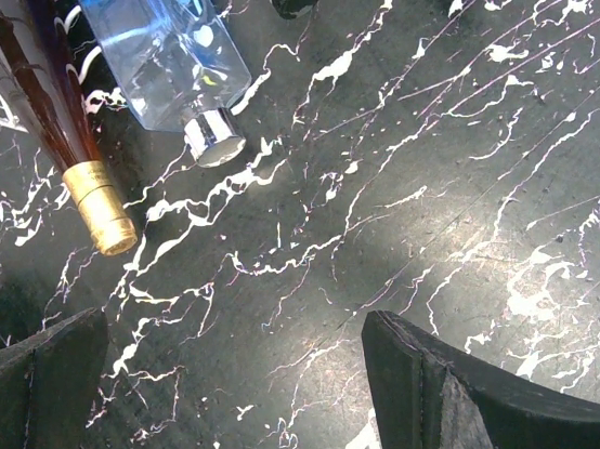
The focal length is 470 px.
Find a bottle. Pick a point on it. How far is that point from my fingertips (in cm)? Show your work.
Where the fingertips would meet: pixel (235, 320), depth ≈ 14.9 cm
Bottle: pixel (174, 62), depth ≈ 27.3 cm
Forward = object depth - fingertip depth = 27.3 - 14.9 = 12.4 cm
Right of the fingertips ≈ -4.2 cm
Down from the fingertips ≈ -13.6 cm
Straight-line distance = √(forward² + right² + down²) = √(12.4² + (-4.2)² + (-13.6)²) = 18.9 cm
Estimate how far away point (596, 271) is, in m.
0.267
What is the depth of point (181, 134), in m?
0.350
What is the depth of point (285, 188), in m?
0.325
